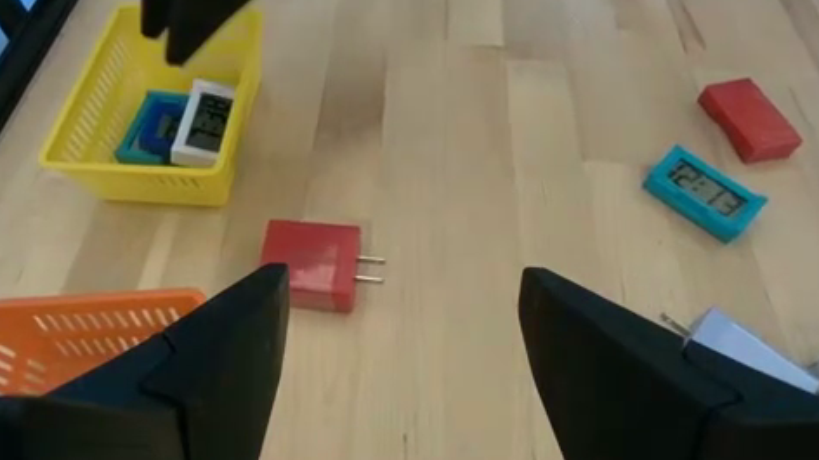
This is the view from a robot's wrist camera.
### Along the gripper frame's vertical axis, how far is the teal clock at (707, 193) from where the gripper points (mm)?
65 down

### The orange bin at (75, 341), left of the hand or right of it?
left

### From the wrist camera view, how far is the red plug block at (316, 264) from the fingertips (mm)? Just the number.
214

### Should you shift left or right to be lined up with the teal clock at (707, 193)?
right

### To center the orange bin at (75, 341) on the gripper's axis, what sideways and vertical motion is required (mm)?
159 left / 123 down

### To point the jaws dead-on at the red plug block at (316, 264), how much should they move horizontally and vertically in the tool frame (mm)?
30 left / 93 down

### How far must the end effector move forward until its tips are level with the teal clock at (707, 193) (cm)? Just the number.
23.3

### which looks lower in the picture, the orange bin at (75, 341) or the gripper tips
the orange bin at (75, 341)

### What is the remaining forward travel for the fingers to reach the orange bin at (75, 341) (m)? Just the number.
0.159

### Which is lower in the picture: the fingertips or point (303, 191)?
the fingertips

